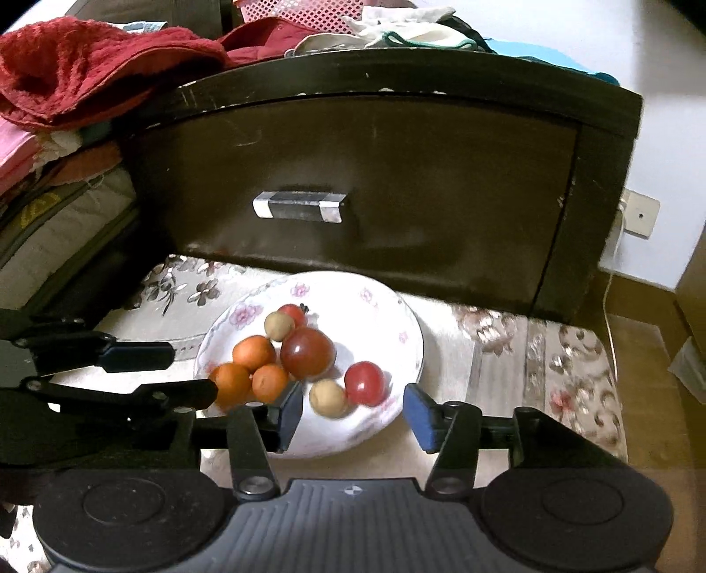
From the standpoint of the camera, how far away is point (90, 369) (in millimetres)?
278

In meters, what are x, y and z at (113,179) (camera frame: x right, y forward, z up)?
(-0.330, 0.329, 0.180)

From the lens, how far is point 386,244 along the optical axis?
29.5 centimetres

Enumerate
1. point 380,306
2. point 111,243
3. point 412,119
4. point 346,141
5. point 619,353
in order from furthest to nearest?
1. point 619,353
2. point 111,243
3. point 380,306
4. point 346,141
5. point 412,119

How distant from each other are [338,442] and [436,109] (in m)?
0.235

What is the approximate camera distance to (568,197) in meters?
0.198

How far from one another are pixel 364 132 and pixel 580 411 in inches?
11.02

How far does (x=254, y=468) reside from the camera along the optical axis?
0.062m

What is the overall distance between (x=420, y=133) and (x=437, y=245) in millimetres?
100

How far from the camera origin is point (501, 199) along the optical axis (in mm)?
225

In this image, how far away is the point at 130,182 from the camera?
35.8 cm

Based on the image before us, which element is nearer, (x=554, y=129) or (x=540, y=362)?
(x=554, y=129)

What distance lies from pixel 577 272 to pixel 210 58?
41.1cm

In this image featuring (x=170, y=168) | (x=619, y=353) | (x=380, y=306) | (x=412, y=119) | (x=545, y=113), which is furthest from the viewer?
(x=619, y=353)

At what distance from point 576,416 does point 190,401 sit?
0.270 metres

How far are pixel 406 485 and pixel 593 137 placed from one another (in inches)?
9.59

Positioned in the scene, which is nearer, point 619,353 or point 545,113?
point 545,113

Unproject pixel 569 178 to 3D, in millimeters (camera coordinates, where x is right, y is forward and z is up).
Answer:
(159, 190, 98)

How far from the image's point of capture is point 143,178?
0.342m

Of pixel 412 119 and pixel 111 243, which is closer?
pixel 412 119

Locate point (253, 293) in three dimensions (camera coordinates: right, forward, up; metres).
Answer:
(-0.097, 0.299, 0.016)

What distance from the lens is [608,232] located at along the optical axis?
0.653 feet

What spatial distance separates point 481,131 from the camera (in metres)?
0.195
